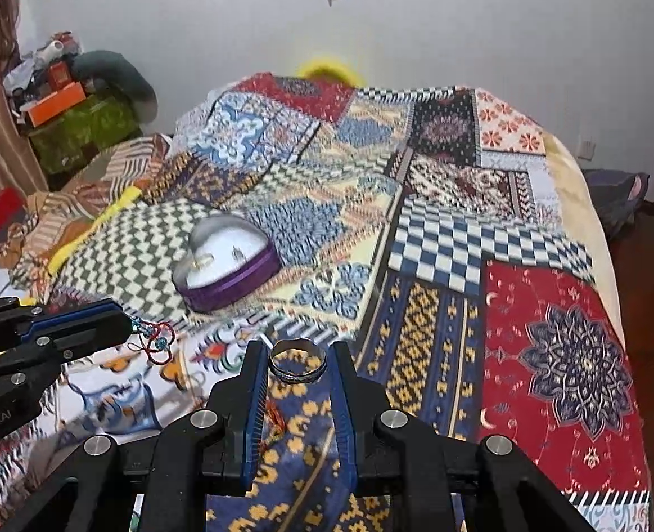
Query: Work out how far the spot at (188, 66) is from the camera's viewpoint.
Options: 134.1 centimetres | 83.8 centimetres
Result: 134.1 centimetres
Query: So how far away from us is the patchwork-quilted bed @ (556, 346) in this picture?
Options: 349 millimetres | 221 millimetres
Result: 221 millimetres
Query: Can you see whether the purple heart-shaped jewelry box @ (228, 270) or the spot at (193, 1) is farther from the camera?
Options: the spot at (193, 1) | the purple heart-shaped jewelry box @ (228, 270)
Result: the spot at (193, 1)
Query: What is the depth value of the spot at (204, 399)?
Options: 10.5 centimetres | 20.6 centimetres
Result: 20.6 centimetres
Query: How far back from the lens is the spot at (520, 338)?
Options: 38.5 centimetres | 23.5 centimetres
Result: 23.5 centimetres
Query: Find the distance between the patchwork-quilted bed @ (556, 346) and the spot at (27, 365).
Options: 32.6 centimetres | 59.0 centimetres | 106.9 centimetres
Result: 32.6 centimetres
